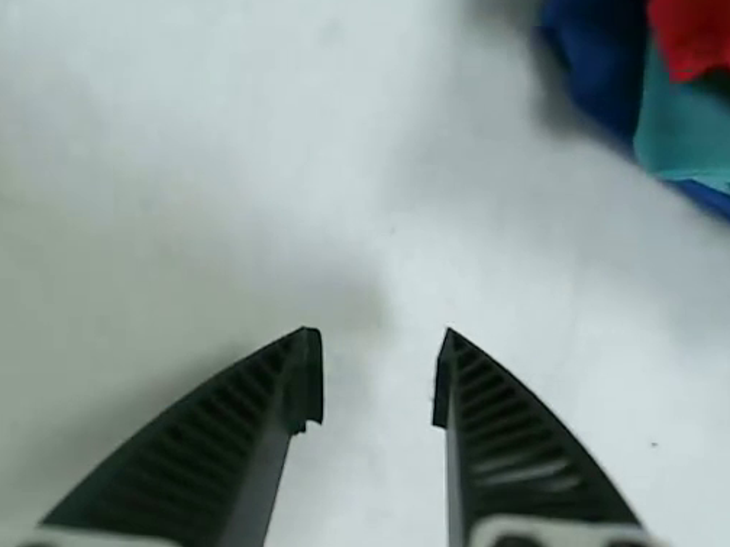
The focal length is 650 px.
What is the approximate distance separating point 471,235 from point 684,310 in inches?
2.24

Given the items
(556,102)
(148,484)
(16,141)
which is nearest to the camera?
(148,484)

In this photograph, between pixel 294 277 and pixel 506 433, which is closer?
pixel 506 433

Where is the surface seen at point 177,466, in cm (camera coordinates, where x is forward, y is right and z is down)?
(9.3, -2.6, 2.7)

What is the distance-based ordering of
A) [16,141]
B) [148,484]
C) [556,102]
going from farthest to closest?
[556,102], [16,141], [148,484]

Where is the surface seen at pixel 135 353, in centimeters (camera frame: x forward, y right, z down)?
(12.8, -4.5, 1.6)

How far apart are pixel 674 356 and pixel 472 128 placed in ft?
0.239

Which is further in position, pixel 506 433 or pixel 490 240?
pixel 490 240

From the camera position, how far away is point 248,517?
9.5 centimetres

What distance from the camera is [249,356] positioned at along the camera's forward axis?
0.121 metres

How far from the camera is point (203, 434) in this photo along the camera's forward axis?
0.100 meters

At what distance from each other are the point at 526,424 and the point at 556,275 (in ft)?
0.185

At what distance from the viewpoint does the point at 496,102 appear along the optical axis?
0.483ft

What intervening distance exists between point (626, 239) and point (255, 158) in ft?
0.289

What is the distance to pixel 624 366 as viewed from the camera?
0.154 metres

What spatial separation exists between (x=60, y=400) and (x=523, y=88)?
11.8 cm

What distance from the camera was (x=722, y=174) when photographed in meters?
0.120

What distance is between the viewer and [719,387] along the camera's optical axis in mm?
160

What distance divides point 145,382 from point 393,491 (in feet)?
0.183

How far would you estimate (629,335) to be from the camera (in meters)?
0.154

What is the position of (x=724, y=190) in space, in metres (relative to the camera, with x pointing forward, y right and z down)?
(0.149, 0.082, -0.019)

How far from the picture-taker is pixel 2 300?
0.401 feet

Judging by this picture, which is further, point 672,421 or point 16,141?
point 672,421
